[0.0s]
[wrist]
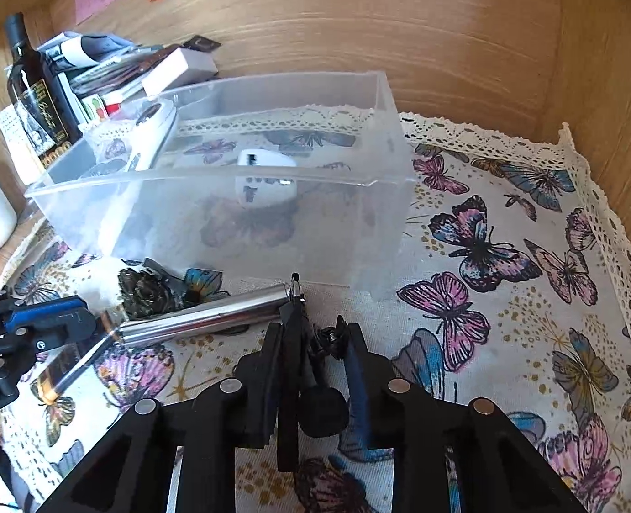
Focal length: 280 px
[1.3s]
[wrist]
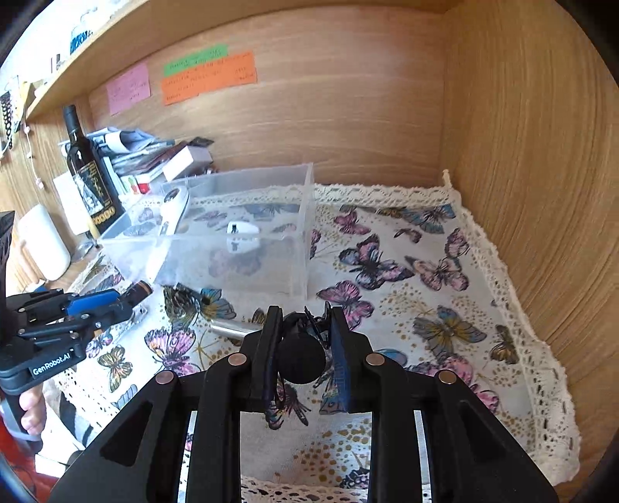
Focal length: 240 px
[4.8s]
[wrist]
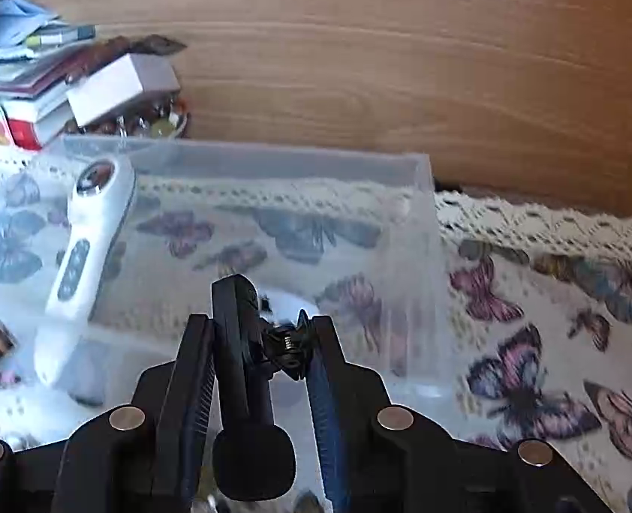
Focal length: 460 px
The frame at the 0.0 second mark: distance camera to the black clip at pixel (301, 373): 106 mm
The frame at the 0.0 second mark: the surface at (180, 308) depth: 144 mm
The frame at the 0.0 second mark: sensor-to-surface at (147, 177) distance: 103 mm
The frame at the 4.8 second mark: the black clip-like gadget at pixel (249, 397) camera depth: 109 mm
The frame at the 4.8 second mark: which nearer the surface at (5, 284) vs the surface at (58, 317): the surface at (58, 317)
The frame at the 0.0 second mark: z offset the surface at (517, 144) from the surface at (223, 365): 97 mm
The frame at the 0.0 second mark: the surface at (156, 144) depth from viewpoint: 197 mm
